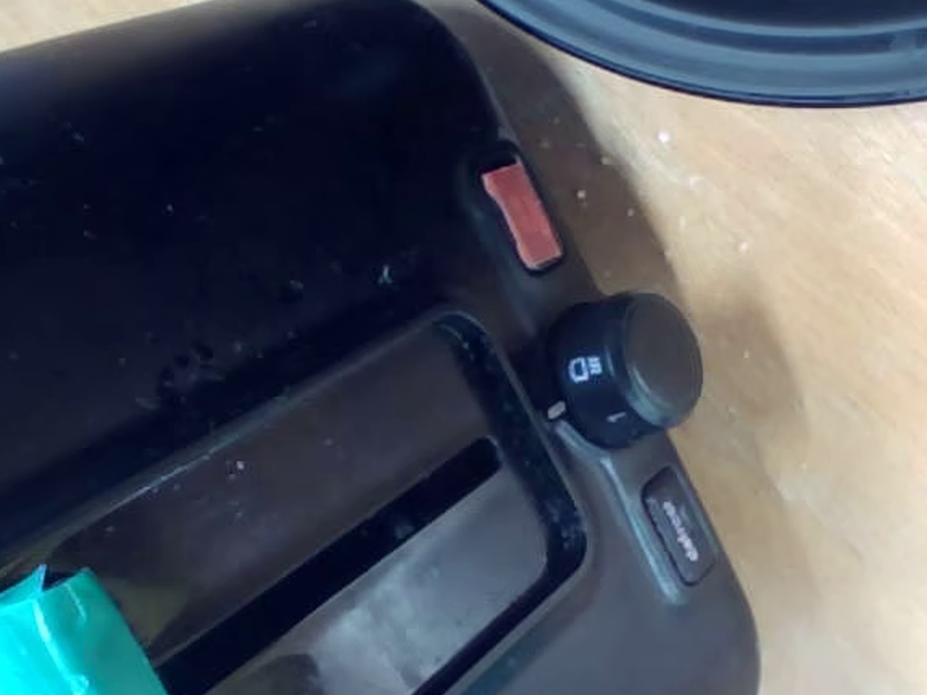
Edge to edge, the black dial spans 39 mm.
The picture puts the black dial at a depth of 290 mm.
